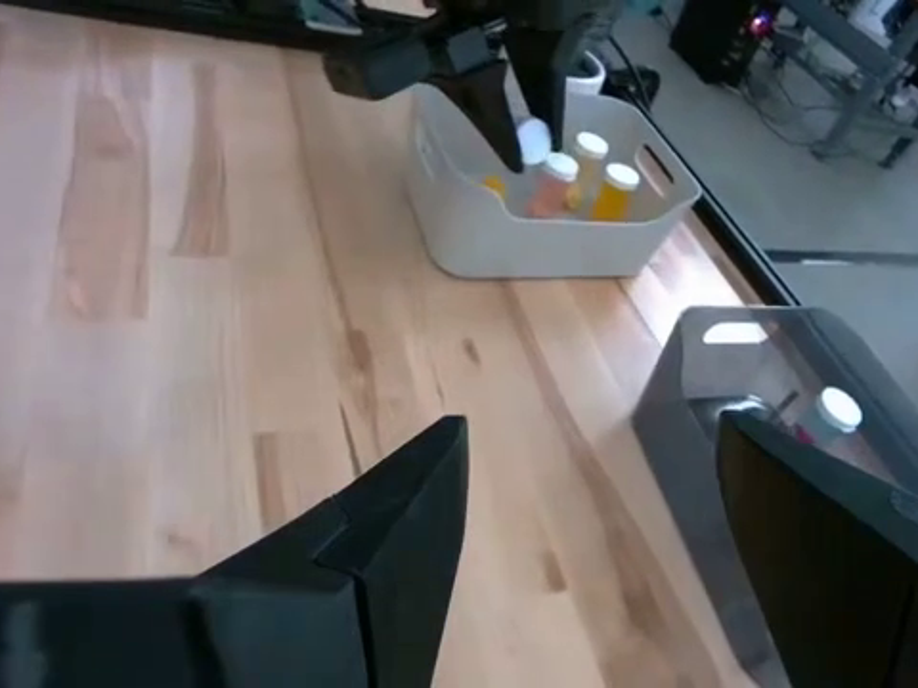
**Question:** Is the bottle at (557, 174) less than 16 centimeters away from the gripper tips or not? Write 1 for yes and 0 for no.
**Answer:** 0

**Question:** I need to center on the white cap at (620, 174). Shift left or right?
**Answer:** right

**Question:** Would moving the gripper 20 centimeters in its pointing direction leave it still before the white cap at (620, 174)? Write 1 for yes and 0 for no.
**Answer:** 1

